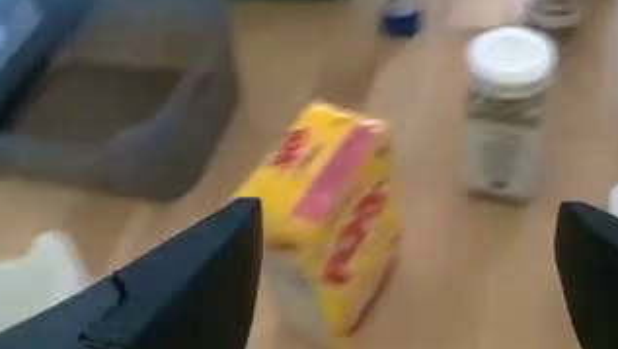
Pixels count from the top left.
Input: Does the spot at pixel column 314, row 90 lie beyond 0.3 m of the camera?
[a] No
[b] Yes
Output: [b]
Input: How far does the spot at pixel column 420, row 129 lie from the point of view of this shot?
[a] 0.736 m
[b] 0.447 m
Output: [b]
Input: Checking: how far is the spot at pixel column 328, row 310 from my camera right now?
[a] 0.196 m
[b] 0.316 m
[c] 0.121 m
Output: [b]
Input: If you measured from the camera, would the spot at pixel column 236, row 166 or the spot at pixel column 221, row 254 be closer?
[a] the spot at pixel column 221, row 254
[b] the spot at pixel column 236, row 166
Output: [a]
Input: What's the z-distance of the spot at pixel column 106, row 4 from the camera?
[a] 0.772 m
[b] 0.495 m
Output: [b]
